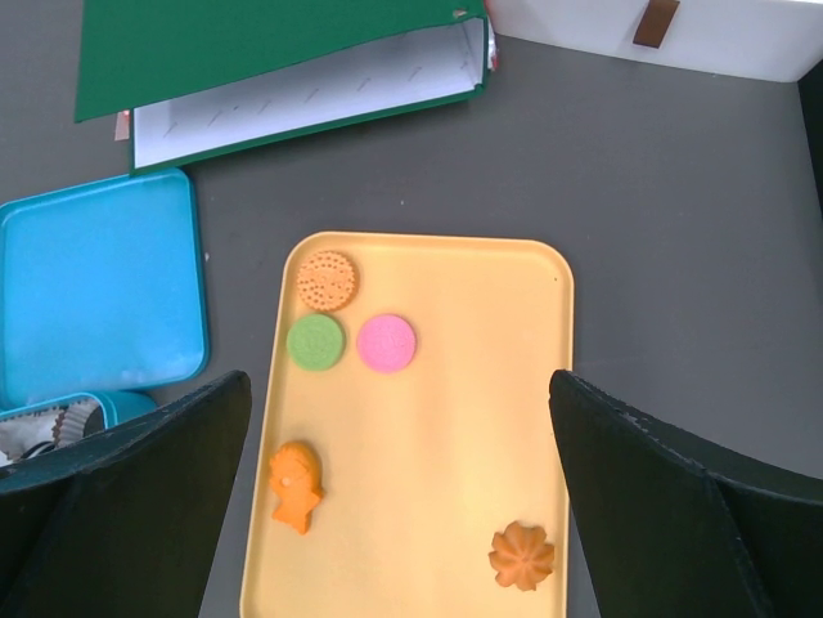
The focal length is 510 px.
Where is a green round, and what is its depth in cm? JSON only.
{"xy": [315, 341], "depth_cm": 38.5}
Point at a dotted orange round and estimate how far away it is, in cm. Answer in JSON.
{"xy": [327, 276], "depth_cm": 39.2}
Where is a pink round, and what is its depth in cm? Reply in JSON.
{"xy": [387, 341], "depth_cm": 38.2}
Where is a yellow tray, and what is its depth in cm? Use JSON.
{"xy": [435, 449], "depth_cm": 36.6}
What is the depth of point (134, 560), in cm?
8.5
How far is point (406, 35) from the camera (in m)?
0.40
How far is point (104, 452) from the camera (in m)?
0.09
